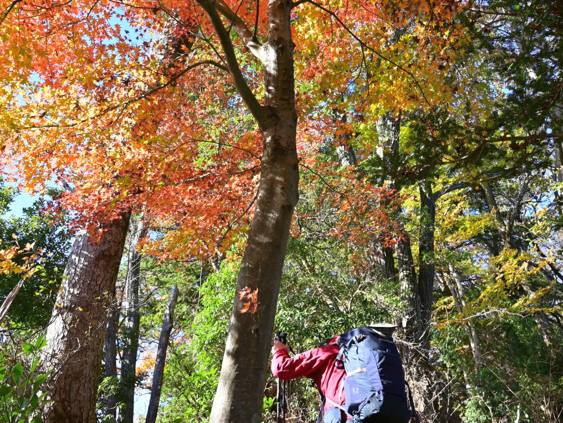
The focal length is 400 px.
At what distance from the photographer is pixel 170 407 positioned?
1089cm

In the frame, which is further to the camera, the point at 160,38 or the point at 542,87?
the point at 160,38

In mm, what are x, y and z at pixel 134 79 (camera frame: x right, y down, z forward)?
(-1969, -1772, 5310)

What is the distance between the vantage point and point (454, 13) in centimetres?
569

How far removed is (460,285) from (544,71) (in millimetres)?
10762

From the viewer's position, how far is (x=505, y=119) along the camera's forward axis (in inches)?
173

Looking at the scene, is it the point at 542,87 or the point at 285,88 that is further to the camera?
the point at 542,87

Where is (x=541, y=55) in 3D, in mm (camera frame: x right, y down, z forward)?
(2868, -1717, 4404)

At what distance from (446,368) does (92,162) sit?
29.4 feet

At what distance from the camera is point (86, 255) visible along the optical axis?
4861mm

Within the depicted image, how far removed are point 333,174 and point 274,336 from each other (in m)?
3.42

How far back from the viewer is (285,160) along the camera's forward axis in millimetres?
3016

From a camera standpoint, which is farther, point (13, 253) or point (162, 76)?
point (13, 253)

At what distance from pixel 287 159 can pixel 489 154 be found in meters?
2.86

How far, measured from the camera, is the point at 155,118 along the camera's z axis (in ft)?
18.3

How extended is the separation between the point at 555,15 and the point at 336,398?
168 inches

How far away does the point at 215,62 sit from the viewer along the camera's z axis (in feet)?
12.0

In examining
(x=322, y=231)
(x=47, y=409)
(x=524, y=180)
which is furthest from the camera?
(x=524, y=180)

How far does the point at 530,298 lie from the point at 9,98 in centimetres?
1286

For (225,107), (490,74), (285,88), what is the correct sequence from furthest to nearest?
(225,107) > (490,74) > (285,88)

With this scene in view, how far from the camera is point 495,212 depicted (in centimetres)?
1319

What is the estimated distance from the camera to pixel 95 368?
4445mm

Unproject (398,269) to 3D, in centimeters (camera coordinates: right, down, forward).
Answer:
(263, 131, 891)
